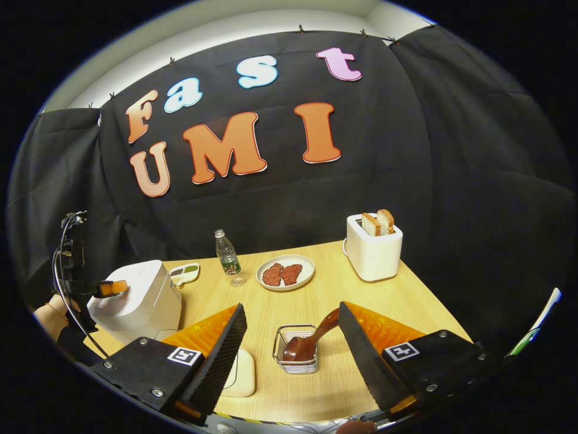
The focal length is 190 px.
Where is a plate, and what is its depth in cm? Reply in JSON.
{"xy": [288, 260], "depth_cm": 70.8}
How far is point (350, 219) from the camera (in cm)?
61.3
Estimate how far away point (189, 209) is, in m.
0.86
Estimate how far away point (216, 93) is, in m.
0.65
